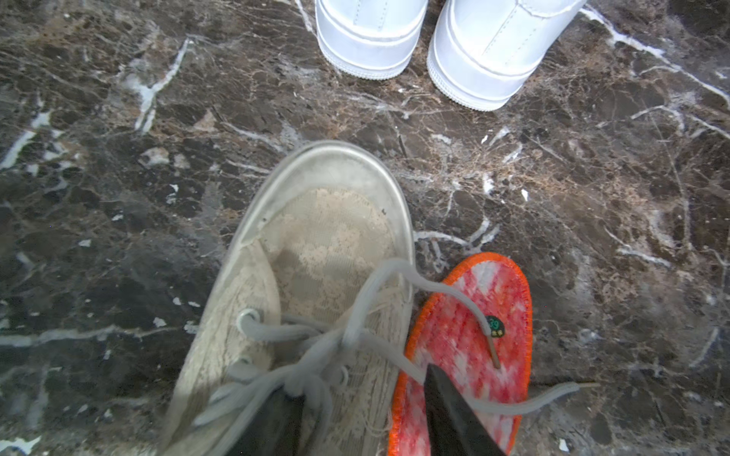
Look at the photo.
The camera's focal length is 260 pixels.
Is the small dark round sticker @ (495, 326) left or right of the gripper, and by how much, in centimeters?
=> right by 8.4 cm
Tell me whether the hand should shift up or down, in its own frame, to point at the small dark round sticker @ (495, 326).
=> down
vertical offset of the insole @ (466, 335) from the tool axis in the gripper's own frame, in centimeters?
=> down by 3.5 cm
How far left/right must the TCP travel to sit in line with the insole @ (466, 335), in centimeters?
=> right by 6.4 cm
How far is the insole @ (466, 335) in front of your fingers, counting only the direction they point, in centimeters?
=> 5.4 cm
